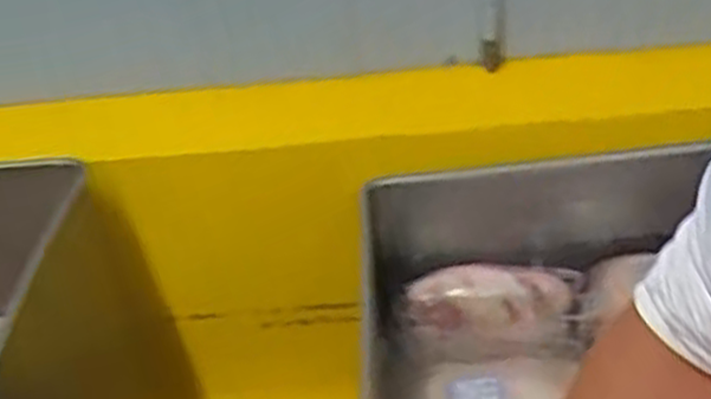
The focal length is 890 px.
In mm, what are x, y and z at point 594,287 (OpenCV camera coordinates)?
(377, 138, 1403)

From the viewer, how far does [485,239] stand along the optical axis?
1.510 m

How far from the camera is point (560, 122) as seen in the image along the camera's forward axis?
1.622m

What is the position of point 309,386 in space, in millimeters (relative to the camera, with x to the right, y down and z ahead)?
(-100, 403, 1915)

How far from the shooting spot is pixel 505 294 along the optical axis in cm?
141.7

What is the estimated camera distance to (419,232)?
4.856ft

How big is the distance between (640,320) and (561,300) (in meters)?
0.937

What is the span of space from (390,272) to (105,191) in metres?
0.521

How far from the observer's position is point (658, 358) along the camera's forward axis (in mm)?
460

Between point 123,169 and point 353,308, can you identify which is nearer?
point 123,169

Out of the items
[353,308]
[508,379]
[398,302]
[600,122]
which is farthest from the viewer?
[353,308]

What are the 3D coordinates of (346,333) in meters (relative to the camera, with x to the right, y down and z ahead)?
(-0.020, 0.284, 1.887)

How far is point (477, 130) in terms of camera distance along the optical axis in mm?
1561

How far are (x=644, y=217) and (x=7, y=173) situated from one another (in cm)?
113.0

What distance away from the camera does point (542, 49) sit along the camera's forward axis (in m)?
1.613

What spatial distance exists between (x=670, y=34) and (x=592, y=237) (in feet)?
1.206

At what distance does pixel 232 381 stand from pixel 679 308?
1.528m

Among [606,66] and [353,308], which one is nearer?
[606,66]

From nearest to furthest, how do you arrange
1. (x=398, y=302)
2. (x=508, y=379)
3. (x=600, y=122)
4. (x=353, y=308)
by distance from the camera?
(x=508, y=379) < (x=398, y=302) < (x=600, y=122) < (x=353, y=308)

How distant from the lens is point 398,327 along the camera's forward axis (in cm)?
133.4

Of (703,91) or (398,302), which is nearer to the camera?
(398,302)

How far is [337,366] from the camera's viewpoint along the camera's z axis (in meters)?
1.922

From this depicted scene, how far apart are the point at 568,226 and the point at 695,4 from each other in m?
0.430
